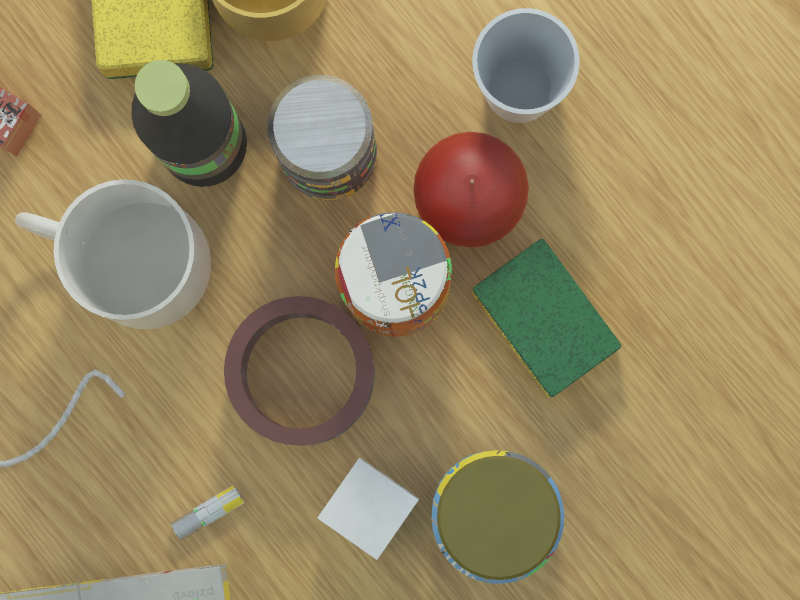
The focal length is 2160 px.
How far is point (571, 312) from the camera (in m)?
1.44
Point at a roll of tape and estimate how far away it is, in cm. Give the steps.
Pixel: (246, 345)
Edge pixels: (246, 318), (352, 424)
Span in the image = sqrt((352 - 246)^2 + (424 - 318)^2) = 150 px
Real span: about 9.9 cm
Distance from the camera = focal length * real span / span in the image = 2160 * 9.9 / 150 = 142.6 cm
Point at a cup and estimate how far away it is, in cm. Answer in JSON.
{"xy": [525, 63], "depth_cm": 147.5}
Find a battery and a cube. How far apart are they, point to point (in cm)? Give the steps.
Battery: pixel (207, 512), depth: about 144.7 cm
Cube: pixel (368, 508), depth: about 141.2 cm
Gap in the image plane: about 10.8 cm
Depth gap = 144.7 - 141.2 = 3.5 cm
Straight-line distance = sqrt(gap in the image plane^2 + depth gap^2) = sqrt(10.8^2 + 3.5^2) = 11.4 cm
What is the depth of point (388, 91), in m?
1.48
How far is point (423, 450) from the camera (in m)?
1.46
